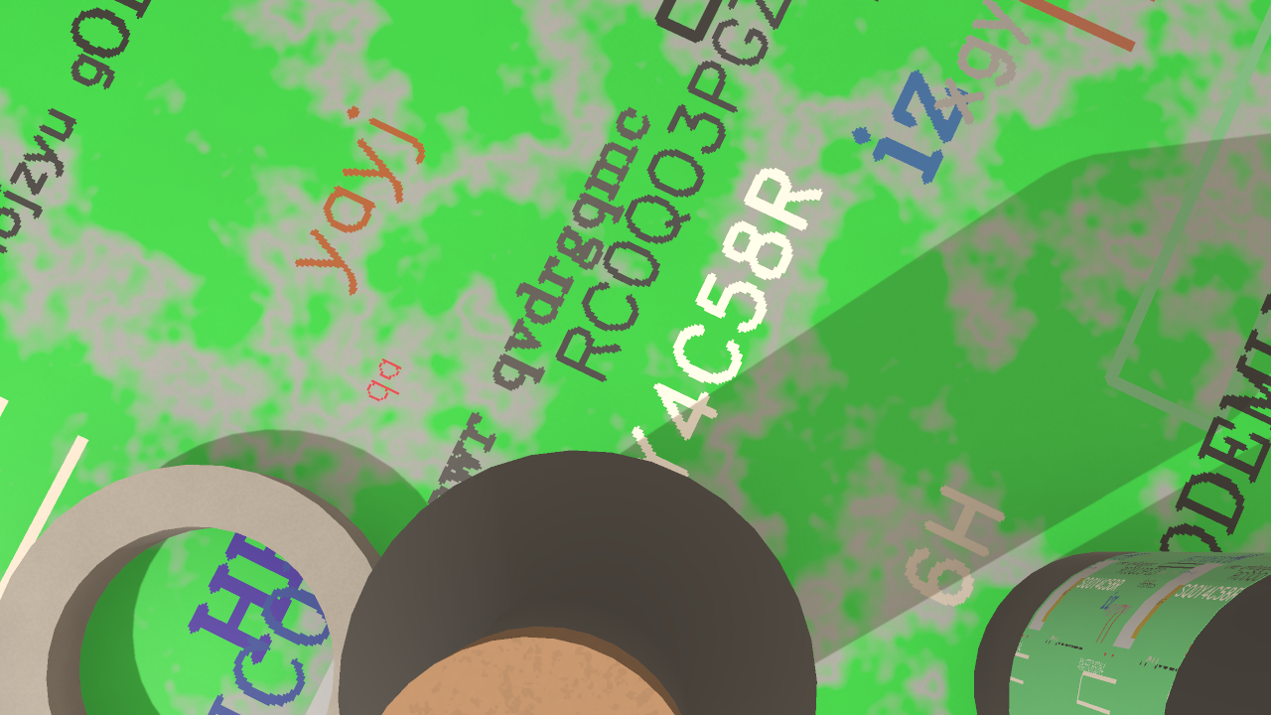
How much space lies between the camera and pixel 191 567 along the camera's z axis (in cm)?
42.5

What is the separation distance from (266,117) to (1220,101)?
0.919 ft

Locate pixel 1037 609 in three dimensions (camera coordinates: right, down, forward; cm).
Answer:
(10.3, 6.4, 38.6)

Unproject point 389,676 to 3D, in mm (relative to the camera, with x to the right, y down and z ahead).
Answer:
(-34, 45, 211)

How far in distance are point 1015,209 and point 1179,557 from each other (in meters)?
0.132

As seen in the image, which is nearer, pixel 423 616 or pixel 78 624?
pixel 423 616

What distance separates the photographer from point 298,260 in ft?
1.432

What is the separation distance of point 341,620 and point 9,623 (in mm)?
88

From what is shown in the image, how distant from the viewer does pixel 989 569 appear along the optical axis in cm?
42.6

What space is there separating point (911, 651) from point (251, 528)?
185mm

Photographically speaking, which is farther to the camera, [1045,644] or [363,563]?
[363,563]

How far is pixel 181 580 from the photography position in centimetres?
42.5

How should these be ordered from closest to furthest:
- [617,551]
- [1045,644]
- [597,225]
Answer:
[617,551] → [1045,644] → [597,225]

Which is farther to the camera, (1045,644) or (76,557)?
(76,557)

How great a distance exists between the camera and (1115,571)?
0.360 m

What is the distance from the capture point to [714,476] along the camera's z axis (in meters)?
0.429

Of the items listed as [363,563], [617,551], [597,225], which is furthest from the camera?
[597,225]

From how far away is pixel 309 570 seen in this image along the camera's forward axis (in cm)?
40.2

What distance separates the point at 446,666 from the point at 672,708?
0.020 metres

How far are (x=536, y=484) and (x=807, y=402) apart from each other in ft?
0.693

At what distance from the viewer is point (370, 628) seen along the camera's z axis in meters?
0.228

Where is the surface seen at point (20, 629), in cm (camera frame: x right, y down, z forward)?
(-16.3, 7.2, 40.0)

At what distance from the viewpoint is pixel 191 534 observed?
1.399 feet
